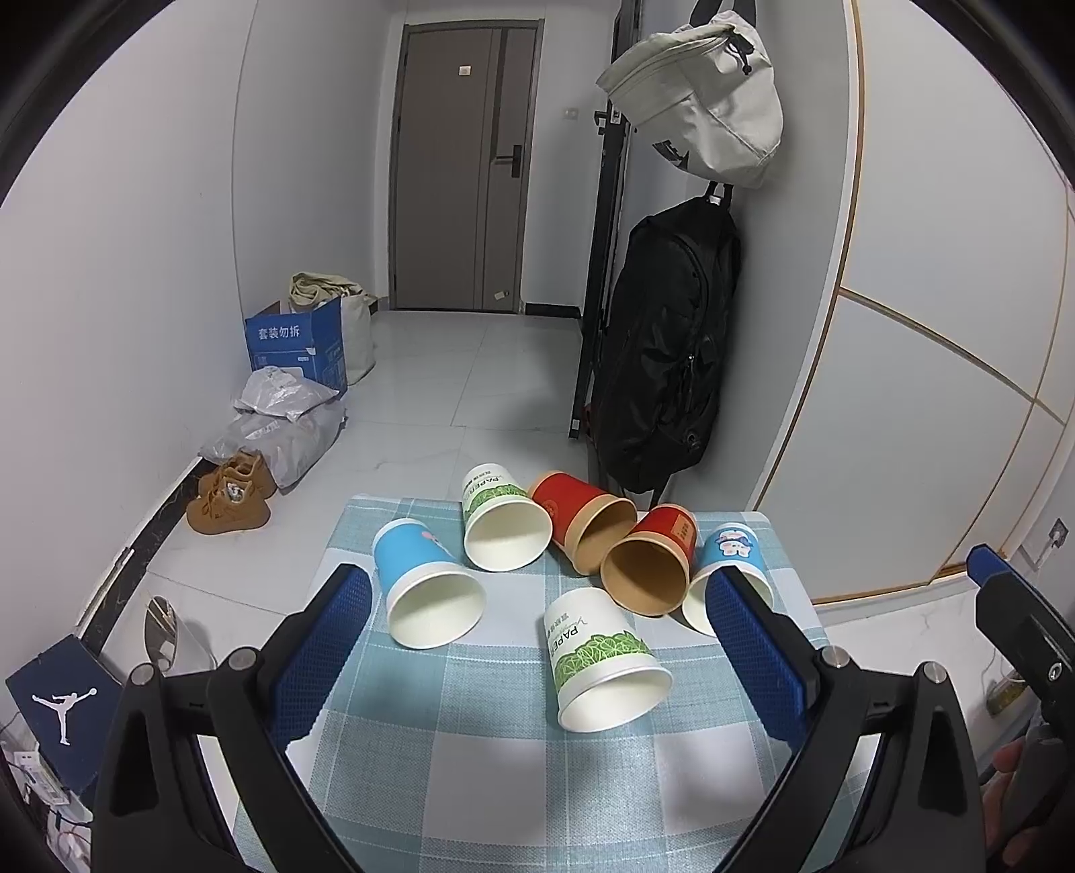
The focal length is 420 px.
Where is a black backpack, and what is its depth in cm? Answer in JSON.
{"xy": [655, 401], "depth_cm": 58.2}
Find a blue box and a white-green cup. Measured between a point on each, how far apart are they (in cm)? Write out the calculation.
Blue box: at (304, 344), depth ≈ 118.0 cm
White-green cup: at (505, 528), depth ≈ 34.4 cm
Offset across the image ≈ 86.0 cm
Depth offset = 118.0 − 34.4 = 83.6 cm
Distance = √(offset across the image² + depth offset²) = √(86.0² + 83.6²) = 119.9 cm
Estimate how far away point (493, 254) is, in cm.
237.3
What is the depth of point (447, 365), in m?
1.80
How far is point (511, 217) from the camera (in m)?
2.23
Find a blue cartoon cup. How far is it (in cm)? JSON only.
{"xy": [435, 598], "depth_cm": 30.6}
